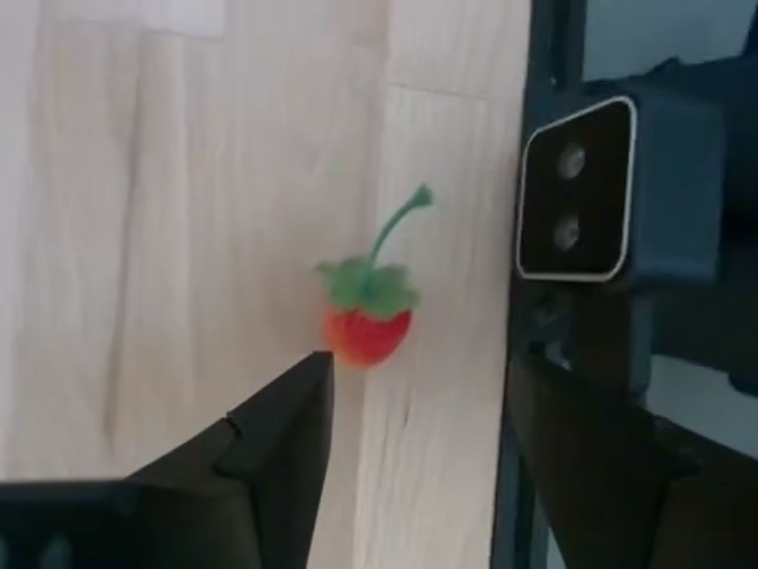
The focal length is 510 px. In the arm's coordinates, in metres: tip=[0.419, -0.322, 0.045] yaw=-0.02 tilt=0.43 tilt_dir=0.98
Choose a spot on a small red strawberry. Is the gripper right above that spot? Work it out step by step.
Small red strawberry: pixel (368, 329)
Spot straight below the gripper: (387, 359)
Gap right in the picture ≈ -0.006 m
Gap up in the picture ≈ 0.009 m
Picture right, in the arm's axes = (cos(yaw), sin(yaw)) = (cos(-0.02), sin(-0.02)) = (1.000, -0.020)
Picture up, in the arm's axes = (-sin(yaw), cos(yaw)) = (0.020, 1.000)
Move = gap right × picture right + gap up × picture up = -0.006 × (1.000, -0.020) + 0.009 × (0.020, 1.000) = (-0.006, 0.009) m
Target = tip + move = (0.419, -0.322) + (-0.006, 0.009) = (0.413, -0.313) m
Distance to move = √((-0.006)² + 0.009²) = 0.011 m
Lined up (within 0.02 m)? 0.011 < 0.02, so yes
